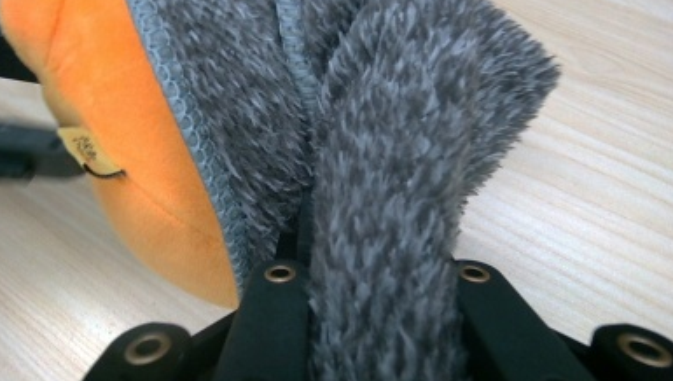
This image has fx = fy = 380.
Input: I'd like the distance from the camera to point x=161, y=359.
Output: 57 millimetres
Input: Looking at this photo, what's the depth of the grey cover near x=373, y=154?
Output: 75 millimetres
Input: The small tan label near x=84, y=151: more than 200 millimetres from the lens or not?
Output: no
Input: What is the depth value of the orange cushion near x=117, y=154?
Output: 96 millimetres
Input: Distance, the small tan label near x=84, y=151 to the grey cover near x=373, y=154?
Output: 75 millimetres
